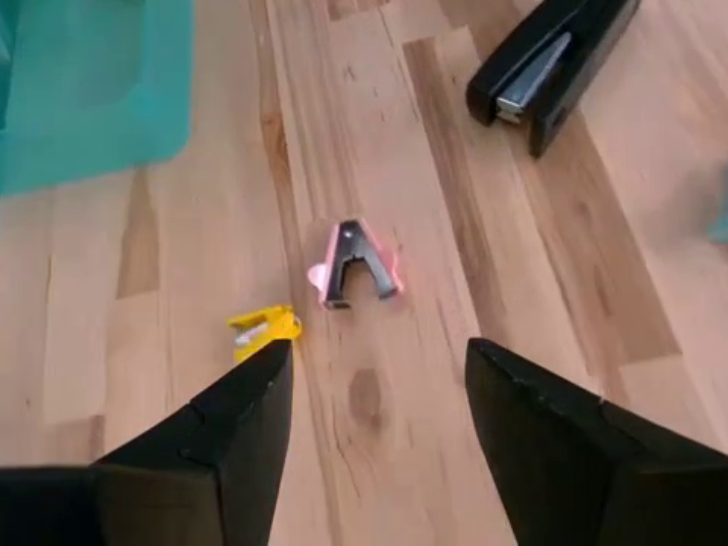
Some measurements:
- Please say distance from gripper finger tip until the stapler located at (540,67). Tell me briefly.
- Estimated at 23cm.
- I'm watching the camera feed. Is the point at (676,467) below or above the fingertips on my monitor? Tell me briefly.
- In the photo, the point at (676,467) is below the fingertips.
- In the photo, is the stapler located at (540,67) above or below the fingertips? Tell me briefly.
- The stapler located at (540,67) appears above the fingertips in the photo.
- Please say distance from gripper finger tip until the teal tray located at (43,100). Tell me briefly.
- Estimated at 41cm.
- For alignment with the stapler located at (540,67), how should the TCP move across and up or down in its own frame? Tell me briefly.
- Go 10cm right and 7cm up.
